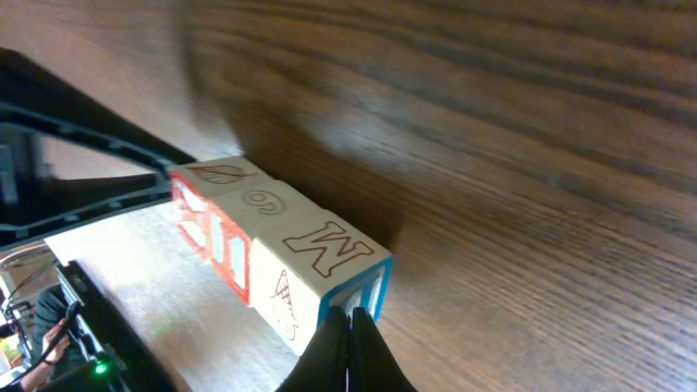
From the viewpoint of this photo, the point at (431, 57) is 9.3 centimetres away.
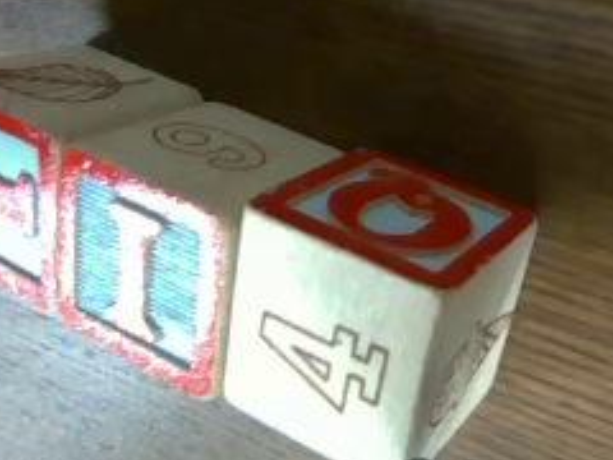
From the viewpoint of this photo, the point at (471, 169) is 11.8 centimetres away.
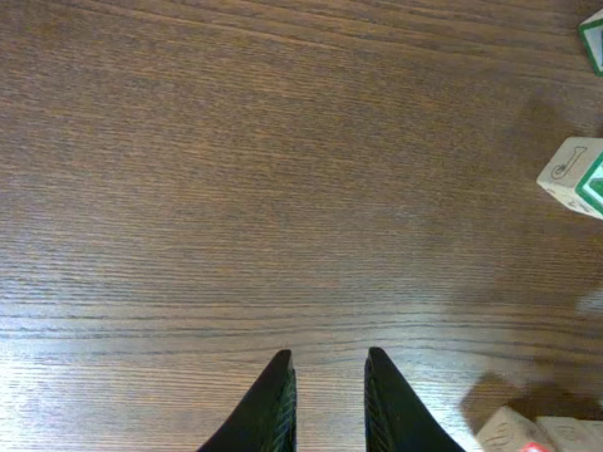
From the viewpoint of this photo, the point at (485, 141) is 20.6 centimetres away.
